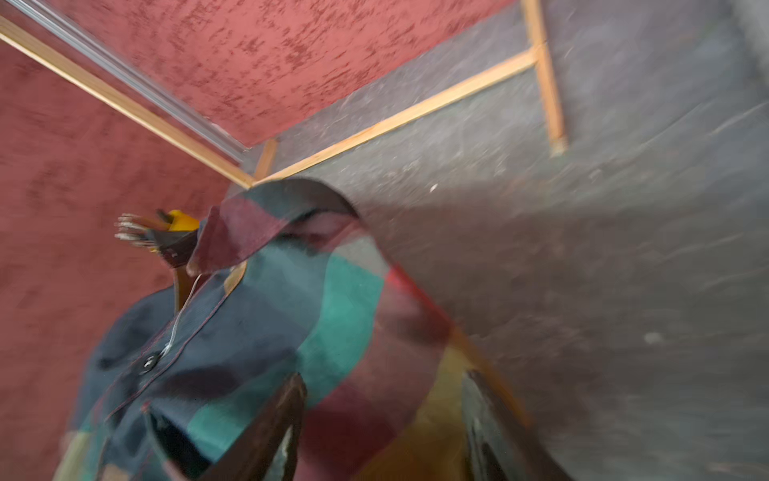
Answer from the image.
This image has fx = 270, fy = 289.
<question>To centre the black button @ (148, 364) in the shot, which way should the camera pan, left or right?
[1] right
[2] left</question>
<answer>2</answer>
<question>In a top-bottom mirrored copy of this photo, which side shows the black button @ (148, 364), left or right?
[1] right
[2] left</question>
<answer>2</answer>
